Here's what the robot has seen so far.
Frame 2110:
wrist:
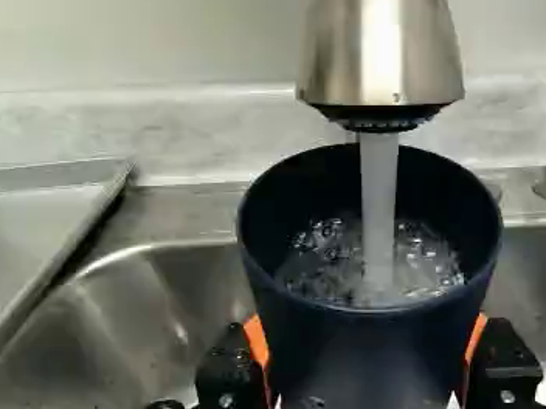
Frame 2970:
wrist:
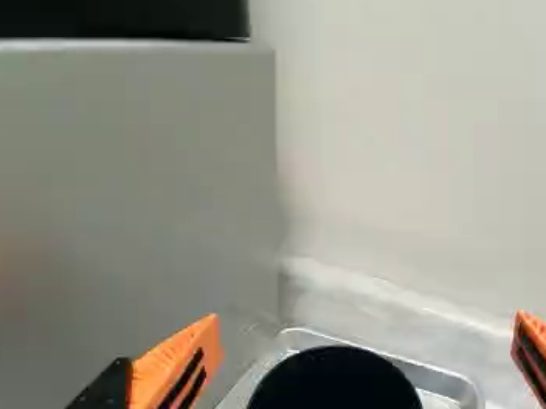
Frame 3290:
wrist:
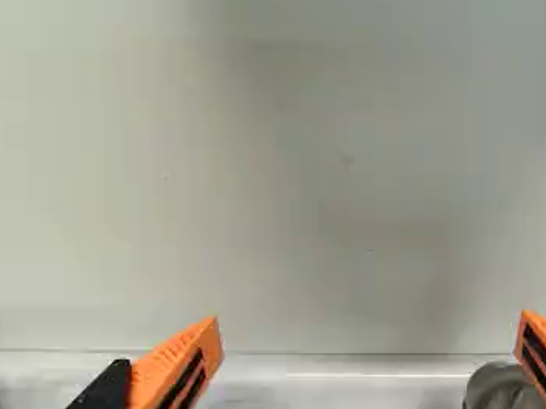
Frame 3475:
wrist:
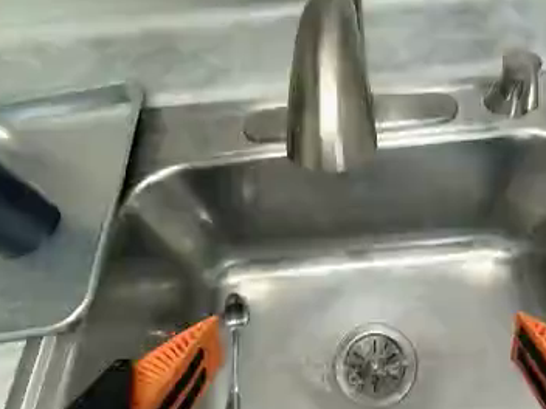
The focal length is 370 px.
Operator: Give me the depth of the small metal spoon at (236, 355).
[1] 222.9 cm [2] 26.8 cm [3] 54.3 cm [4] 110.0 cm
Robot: 3
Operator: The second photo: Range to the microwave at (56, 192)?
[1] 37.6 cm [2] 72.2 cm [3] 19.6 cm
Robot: 3
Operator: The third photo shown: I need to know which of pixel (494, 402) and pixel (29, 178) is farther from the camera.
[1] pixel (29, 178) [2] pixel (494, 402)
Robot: 1
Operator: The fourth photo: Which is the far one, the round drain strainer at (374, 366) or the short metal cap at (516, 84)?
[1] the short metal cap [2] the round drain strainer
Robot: 2
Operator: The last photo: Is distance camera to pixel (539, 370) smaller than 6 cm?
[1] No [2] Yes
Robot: 1
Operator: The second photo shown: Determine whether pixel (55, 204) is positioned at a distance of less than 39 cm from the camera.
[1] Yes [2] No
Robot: 1
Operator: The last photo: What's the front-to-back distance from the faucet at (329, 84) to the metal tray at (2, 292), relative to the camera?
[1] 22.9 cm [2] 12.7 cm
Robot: 1
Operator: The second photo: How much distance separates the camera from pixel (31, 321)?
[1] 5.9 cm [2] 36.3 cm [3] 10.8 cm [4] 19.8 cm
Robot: 4
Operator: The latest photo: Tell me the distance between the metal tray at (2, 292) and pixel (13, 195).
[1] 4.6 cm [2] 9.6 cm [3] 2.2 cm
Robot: 2
